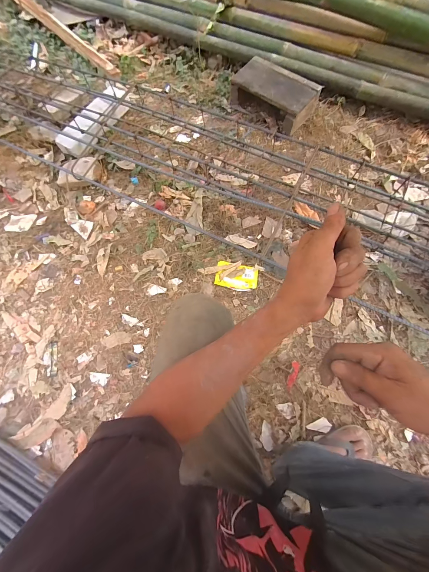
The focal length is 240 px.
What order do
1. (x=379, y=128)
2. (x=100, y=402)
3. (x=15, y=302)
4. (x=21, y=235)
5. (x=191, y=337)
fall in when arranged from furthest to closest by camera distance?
(x=379, y=128) → (x=21, y=235) → (x=15, y=302) → (x=100, y=402) → (x=191, y=337)

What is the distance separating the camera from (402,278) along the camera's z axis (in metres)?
0.819

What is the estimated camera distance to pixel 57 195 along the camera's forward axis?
1004 mm

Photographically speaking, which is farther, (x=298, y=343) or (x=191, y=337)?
(x=298, y=343)

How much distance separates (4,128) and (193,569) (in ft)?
5.324

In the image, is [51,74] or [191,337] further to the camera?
[51,74]

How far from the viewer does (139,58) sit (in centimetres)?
129.4

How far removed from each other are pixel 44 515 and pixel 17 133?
1.498 meters

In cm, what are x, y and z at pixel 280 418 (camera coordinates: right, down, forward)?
(18.9, 38.2, 70.0)

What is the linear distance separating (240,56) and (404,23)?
64.2cm

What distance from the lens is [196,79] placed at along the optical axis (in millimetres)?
1221

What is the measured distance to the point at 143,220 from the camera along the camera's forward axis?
957 mm

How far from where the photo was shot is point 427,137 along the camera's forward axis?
1005 mm

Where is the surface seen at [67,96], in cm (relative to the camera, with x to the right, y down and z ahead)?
(-66.4, -85.6, 109.9)

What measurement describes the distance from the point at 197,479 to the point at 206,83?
1.534m

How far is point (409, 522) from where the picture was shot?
37.5cm

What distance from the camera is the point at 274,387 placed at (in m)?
0.735

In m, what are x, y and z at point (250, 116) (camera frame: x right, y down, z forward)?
(0.161, -0.759, 1.092)

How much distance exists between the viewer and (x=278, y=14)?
1.089 meters

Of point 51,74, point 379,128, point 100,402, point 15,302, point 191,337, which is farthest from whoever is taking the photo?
point 51,74

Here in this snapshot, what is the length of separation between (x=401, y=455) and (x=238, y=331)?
0.708 m

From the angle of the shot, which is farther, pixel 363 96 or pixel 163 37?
pixel 163 37

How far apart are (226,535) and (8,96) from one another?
1744 millimetres
